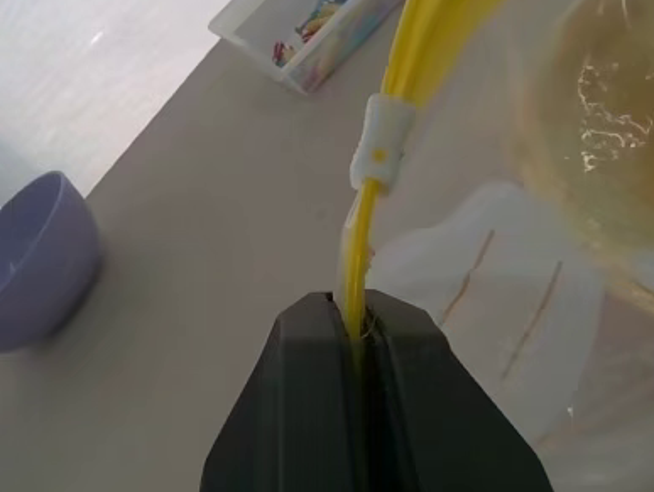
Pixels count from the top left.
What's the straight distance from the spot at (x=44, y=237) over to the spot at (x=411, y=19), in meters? My estimate is 0.445 m.
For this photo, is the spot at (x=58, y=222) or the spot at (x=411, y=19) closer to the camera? The nearer one is the spot at (x=411, y=19).
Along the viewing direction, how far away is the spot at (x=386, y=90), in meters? 0.086 m or so.
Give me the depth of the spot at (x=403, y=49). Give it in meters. Roughly 0.085 m.
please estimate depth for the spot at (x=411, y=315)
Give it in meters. Maybe 0.084 m.
